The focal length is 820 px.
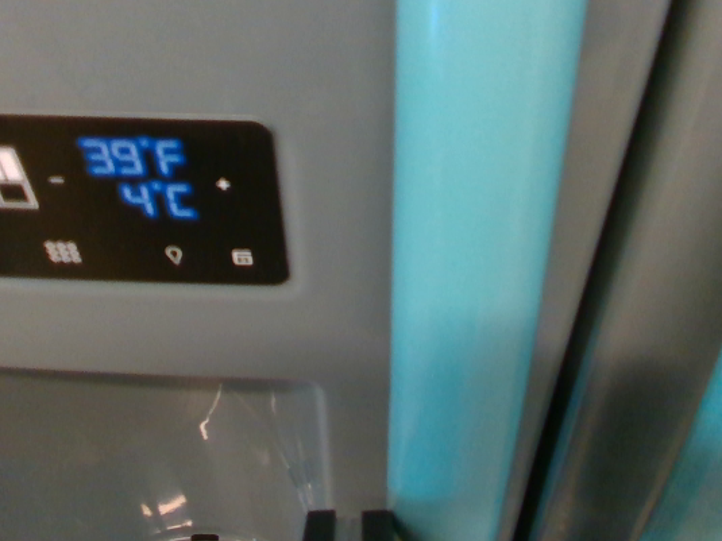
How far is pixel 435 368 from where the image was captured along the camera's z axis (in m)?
0.131

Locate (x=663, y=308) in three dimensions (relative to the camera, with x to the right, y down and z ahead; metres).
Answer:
(0.049, 0.006, 0.135)

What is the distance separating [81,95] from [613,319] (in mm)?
98

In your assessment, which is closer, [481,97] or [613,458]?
[481,97]

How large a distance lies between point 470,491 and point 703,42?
0.080 meters

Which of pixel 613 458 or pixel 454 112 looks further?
pixel 613 458

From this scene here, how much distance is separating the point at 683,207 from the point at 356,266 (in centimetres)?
5.9

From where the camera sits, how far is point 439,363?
0.426ft

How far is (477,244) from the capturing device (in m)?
0.118

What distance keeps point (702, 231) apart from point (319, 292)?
0.232ft

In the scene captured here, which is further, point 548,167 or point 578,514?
point 578,514

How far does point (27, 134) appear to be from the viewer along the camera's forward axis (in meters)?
0.150

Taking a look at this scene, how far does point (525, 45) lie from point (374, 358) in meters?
0.083

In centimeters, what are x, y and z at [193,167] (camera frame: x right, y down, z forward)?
(-3.0, -1.9, 15.0)

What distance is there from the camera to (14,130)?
0.150 m

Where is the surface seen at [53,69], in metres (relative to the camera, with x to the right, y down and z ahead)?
(-0.053, -0.034, 0.142)

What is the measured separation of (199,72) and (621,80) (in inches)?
2.66

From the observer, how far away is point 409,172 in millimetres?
119

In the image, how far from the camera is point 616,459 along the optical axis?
0.501 ft

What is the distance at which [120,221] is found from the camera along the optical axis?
15.9cm

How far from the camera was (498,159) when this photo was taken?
0.365ft
